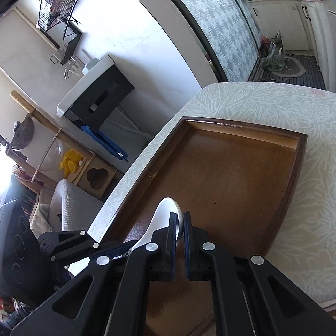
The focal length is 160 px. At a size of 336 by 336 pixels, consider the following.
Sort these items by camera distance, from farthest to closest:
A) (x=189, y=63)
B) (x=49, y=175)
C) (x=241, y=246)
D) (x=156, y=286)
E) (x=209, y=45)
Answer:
(x=49, y=175) → (x=209, y=45) → (x=189, y=63) → (x=156, y=286) → (x=241, y=246)

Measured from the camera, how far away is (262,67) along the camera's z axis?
41.15 inches

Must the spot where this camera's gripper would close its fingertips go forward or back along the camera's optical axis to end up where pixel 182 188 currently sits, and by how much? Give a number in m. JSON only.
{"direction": "forward", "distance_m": 0.059}

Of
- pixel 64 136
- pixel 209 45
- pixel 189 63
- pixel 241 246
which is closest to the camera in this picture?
pixel 241 246

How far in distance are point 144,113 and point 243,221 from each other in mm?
993

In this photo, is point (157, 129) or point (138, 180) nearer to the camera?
point (138, 180)

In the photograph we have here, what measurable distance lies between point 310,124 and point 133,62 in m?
0.713

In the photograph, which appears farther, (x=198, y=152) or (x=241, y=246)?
(x=198, y=152)

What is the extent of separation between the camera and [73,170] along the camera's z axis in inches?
42.41

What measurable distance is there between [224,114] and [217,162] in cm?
9.8

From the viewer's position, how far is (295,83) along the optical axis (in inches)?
31.58

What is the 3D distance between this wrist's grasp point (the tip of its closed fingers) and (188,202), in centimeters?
4.6

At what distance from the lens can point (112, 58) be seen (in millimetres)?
618

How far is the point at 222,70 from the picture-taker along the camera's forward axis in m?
0.682

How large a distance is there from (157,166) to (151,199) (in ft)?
0.154

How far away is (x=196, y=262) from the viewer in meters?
0.070

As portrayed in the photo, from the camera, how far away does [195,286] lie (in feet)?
0.380

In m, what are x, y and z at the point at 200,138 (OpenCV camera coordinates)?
(0.044, -0.041, 0.211)

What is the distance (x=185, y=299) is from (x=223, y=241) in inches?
2.74

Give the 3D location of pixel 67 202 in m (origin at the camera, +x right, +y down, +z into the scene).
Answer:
(-0.431, 0.141, 0.571)

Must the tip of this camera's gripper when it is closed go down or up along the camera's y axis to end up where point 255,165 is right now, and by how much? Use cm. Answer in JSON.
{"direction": "up", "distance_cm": 4.4}

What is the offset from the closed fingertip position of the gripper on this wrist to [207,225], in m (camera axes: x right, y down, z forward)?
(0.028, 0.015, 0.017)

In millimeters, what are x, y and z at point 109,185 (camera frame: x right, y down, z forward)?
(-449, 130, 1141)

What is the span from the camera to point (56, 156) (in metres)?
0.989

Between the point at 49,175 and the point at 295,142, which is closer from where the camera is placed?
the point at 295,142

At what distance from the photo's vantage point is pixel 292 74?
855 millimetres

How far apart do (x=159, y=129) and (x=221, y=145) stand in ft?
3.077
